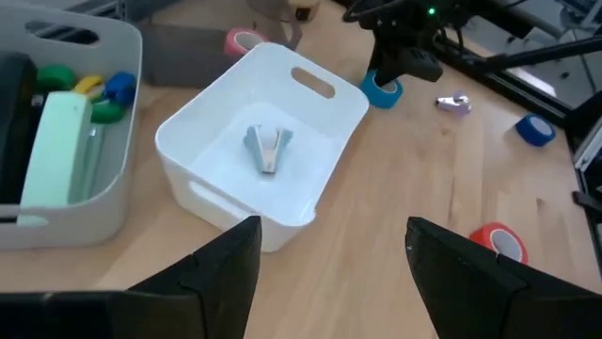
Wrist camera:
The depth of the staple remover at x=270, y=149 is 13 in.
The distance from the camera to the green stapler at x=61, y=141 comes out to 9 in.
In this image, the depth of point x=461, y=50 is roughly 24 in.
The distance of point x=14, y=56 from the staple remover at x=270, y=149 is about 9 in.
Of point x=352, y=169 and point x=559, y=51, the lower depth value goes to point x=352, y=169.
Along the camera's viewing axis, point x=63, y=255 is 9 in out.
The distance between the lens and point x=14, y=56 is 10 in.
